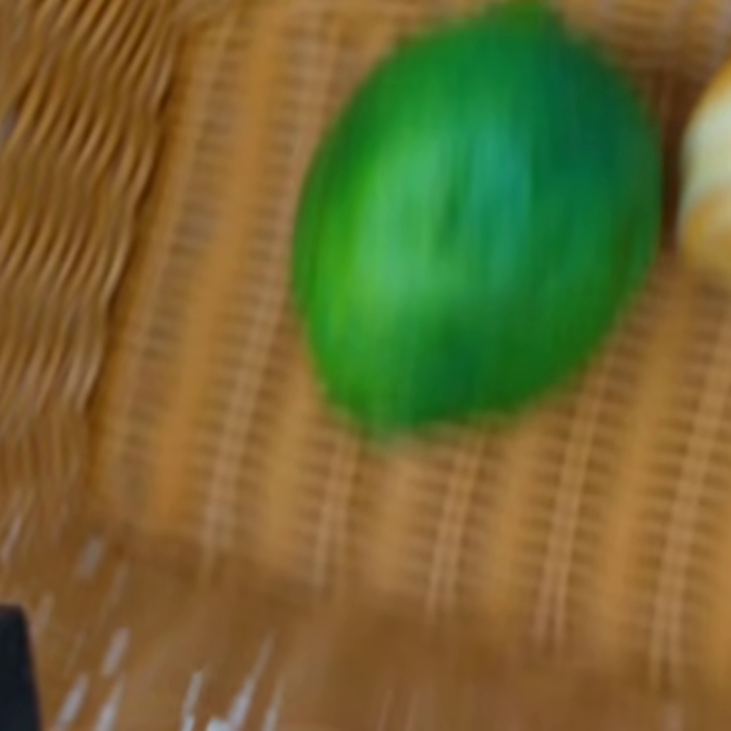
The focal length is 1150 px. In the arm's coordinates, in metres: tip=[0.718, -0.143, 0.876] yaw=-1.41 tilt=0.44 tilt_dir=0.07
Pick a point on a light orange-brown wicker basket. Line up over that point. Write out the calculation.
Light orange-brown wicker basket: at (604, 602)
Where the gripper would land: (404, 520)
Offset right in the image: about 0.047 m
Offset up in the image: about -0.019 m
Image right, in the arm's axes = (cos(yaw), sin(yaw)) = (cos(-1.41), sin(-1.41)) = (0.160, -0.987)
Image up, in the arm's axes = (-sin(yaw), cos(yaw)) = (0.987, 0.160)
Move = offset right * image right + offset up * image up = 0.047 * (0.160, -0.987) + (-0.019) * (0.987, 0.160) = (-0.011, -0.049) m
New position = tip + move = (0.718, -0.143) + (-0.011, -0.049) = (0.707, -0.192) m
Distance to move = sqrt((-0.011)^2 + (-0.049)^2) = 0.050 m
Already lined up (within 0.02 m)? 0.050 >= 0.02, so no
